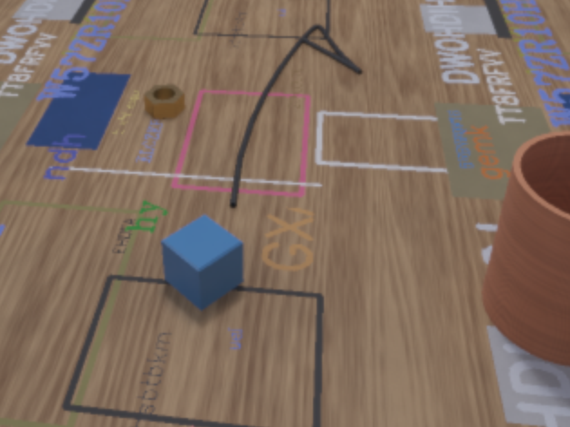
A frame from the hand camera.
From the nut at pixel (163, 102) to the block at pixel (203, 261) it is 0.179 m.
Pixel (286, 339) sits 0.379 m from the camera.
Measured in 3D, the distance from pixel (286, 339) to pixel (62, 310) is 0.117 m.
Going straight from pixel (422, 2) to pixel (147, 279) covers 0.406 m.
The nut at pixel (163, 102) appears at a camera distance of 0.514 m.
From the lens, the block at pixel (203, 261) is about 0.374 m away.
Between pixel (389, 360) and pixel (361, 301), the distance is 0.038 m.
